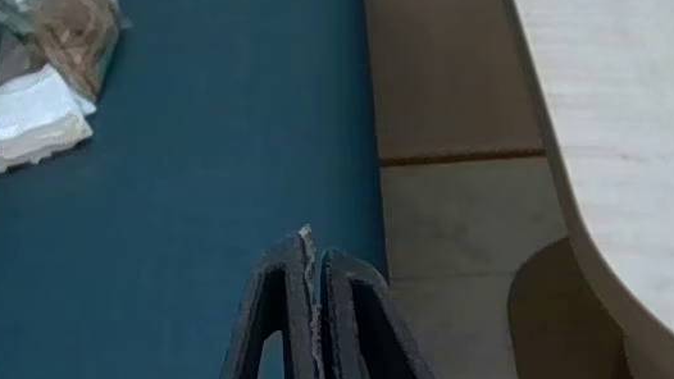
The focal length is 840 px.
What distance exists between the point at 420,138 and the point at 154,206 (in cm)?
92.3

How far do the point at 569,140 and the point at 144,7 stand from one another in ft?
3.249

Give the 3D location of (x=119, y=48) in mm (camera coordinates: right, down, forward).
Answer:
(-315, -203, 1208)

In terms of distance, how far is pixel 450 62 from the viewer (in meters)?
1.640

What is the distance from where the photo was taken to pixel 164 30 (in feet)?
4.064

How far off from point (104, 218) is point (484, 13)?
0.910 m

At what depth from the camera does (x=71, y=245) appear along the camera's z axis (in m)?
0.867

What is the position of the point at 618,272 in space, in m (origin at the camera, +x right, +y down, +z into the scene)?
(0.114, 0.035, 0.358)

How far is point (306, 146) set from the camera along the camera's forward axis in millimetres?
981

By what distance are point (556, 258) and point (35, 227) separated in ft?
2.981

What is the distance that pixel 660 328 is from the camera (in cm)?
33.6

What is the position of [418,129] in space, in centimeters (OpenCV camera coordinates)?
(15.6, -11.4, 173.7)

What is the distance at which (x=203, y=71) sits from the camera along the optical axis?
1.136 metres

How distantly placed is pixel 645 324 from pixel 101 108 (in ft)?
2.844

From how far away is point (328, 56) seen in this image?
114.4cm

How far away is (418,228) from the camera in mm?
1602

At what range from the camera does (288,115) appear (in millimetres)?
1037

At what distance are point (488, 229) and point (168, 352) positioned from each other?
0.950m
